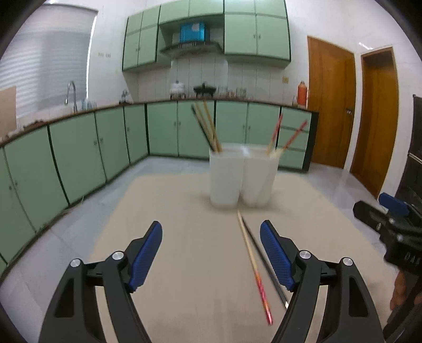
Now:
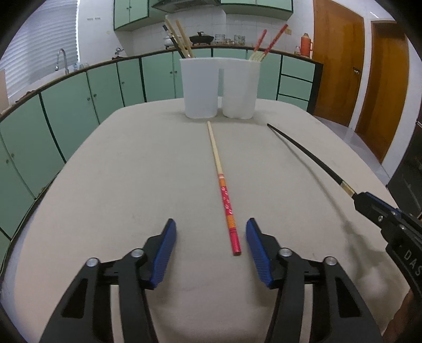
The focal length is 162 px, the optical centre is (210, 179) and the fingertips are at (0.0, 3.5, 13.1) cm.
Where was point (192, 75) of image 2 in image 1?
[221, 170]
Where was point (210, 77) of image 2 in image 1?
[236, 173]
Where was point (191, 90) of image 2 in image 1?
[218, 182]
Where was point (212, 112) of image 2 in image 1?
[235, 200]
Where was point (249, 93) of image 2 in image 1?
[267, 185]
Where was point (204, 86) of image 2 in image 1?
[230, 180]
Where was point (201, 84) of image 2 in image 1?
[228, 178]
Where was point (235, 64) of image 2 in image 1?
[257, 161]
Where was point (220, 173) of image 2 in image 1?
[255, 270]
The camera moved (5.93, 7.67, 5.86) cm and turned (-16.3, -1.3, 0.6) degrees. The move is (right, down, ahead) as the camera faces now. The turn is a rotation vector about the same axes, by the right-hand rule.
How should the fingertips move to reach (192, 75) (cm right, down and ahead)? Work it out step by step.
In image 1: (221, 170)
Lens distortion: too large to triangulate
Depth by eye ≈ 24.1 cm
Right of the camera ≈ -3.2 cm
Down from the camera ≈ -18.3 cm
Offset = (right, down, depth) − fingertips = (-3.2, -18.3, 24.1) − (0.0, 3.5, 13.1) = (-3.2, -21.8, 11.0) cm
Would closing now pinch that exact spot? no
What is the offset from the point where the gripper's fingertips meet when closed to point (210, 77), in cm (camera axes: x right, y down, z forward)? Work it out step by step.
In image 1: (236, 173)
Lens distortion: too large to triangulate
Depth by eye ≈ 24.6 cm
Right of the camera ≈ -0.1 cm
Down from the camera ≈ -17.9 cm
Offset = (right, down, depth) − fingertips = (-0.1, -17.9, 24.6) − (0.0, 3.5, 13.1) = (-0.1, -21.4, 11.5) cm
Would closing now pinch that exact spot? no
